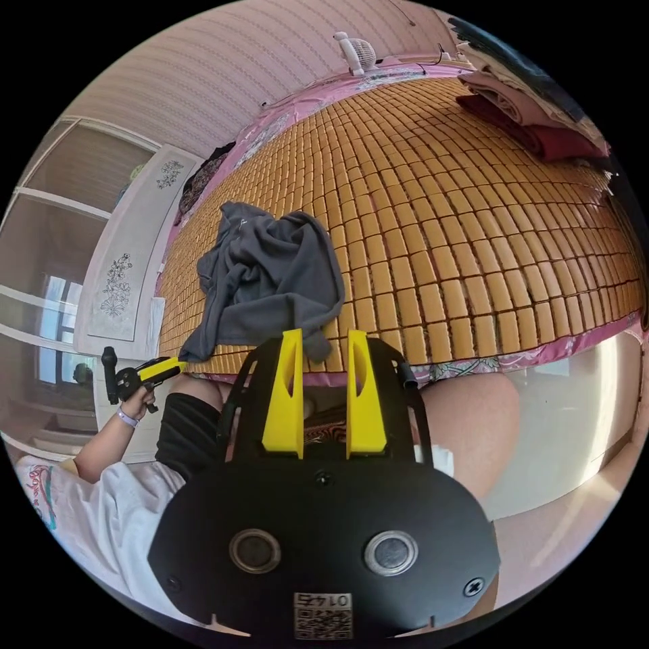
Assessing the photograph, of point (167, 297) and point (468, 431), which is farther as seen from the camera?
point (167, 297)

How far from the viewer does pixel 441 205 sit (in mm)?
175

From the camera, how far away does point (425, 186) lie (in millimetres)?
188

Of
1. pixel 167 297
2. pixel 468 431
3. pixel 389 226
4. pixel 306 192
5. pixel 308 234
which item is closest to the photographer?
pixel 468 431

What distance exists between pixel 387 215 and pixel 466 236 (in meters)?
0.102

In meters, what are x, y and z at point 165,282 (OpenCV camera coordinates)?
(-0.880, -0.265, 0.825)

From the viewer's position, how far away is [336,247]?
9.62 inches

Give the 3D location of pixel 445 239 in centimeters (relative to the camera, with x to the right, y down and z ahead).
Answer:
(13.8, -10.0, 17.1)

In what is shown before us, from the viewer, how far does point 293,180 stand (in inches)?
13.58

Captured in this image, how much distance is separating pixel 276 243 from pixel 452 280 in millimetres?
257

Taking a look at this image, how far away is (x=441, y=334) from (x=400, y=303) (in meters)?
0.053

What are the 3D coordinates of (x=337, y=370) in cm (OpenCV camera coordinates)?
(1.8, 4.9, 22.0)

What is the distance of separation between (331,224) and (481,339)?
9.58 inches

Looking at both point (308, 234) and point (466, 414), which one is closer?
point (466, 414)

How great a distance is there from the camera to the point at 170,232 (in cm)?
104.0

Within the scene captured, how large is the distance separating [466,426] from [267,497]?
0.612 feet

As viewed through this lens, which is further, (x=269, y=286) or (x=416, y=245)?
(x=269, y=286)

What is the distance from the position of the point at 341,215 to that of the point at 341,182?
0.242 feet

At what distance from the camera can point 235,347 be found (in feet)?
1.076

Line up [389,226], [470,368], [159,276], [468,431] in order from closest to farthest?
[468,431] < [470,368] < [389,226] < [159,276]

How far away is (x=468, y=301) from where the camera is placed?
155mm

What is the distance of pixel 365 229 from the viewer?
22.5 cm

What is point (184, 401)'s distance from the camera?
395mm
